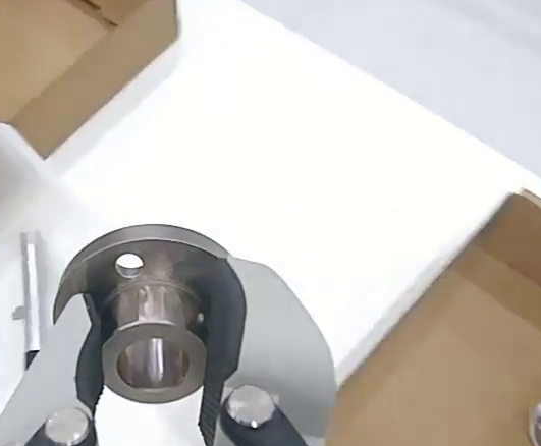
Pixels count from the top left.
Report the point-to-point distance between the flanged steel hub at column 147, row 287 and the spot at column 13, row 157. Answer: 32.3 centimetres
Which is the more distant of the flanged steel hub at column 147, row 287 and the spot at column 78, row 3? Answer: the spot at column 78, row 3
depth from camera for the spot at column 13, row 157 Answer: 38.3 centimetres
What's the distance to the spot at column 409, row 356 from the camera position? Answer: 36.4 centimetres
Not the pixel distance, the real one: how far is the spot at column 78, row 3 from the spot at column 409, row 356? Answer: 44.2 centimetres
